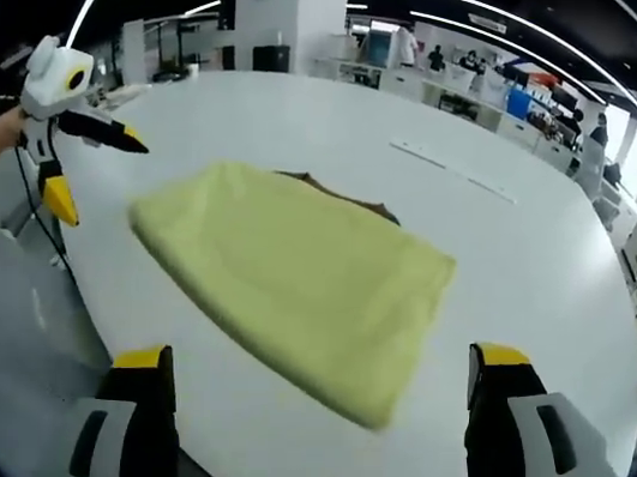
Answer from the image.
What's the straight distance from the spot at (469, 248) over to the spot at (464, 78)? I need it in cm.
220.9 centimeters
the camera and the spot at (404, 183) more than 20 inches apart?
no
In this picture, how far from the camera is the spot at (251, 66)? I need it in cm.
254.2 centimeters
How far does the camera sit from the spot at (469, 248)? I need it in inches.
11.4 inches
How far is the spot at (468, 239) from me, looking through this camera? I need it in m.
0.303 meters
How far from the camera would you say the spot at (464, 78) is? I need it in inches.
63.5 inches
